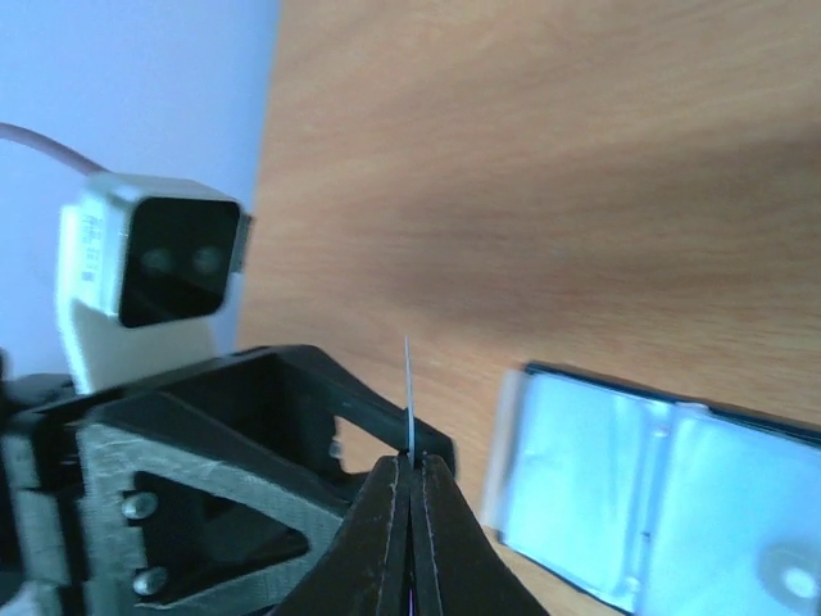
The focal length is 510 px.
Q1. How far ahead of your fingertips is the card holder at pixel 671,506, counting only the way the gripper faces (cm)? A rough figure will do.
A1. 8 centimeters

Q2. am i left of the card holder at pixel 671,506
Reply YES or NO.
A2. YES

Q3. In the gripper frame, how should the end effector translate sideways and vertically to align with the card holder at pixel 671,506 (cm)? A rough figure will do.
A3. right 11 centimeters / down 10 centimeters

